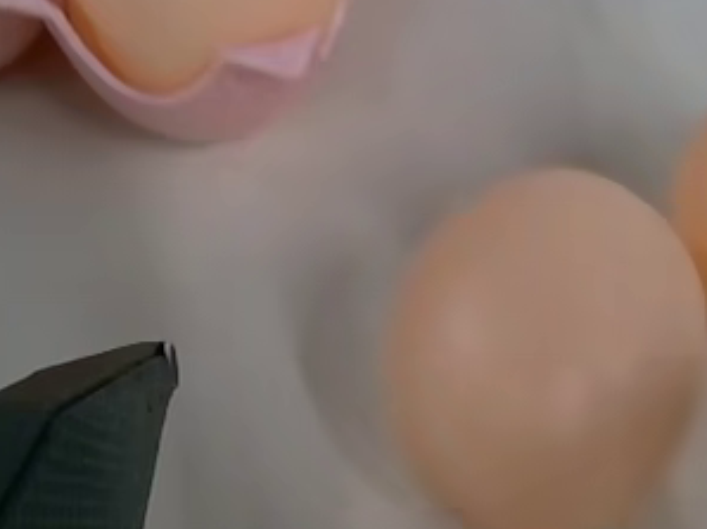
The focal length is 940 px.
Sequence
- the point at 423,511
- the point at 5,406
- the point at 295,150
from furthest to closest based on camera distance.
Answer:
the point at 295,150 > the point at 423,511 > the point at 5,406

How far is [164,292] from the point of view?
14.2 centimetres

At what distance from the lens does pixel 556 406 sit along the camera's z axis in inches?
3.90

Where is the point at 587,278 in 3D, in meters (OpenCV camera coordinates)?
(0.026, 0.002, 0.104)

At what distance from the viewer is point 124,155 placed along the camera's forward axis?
163mm

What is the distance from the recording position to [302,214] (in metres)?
0.154

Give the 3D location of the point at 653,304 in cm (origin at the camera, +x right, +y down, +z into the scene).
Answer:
(3.4, 0.5, 10.3)

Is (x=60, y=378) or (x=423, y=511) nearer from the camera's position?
(x=60, y=378)

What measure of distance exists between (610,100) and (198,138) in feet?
0.247

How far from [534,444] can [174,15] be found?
87 mm

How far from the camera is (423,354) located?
0.106 meters

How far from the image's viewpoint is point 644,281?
10.4cm

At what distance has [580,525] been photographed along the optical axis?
102 millimetres

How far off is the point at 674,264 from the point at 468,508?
3.8 centimetres

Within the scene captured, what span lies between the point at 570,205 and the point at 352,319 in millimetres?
41

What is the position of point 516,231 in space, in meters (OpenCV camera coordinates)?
(0.019, -0.004, 0.108)

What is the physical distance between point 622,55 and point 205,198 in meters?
0.087

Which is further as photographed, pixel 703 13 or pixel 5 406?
pixel 703 13

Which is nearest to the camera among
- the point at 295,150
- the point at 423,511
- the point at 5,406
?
the point at 5,406

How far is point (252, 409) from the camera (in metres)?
0.129

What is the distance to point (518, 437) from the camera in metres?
0.099

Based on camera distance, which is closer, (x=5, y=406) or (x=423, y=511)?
(x=5, y=406)
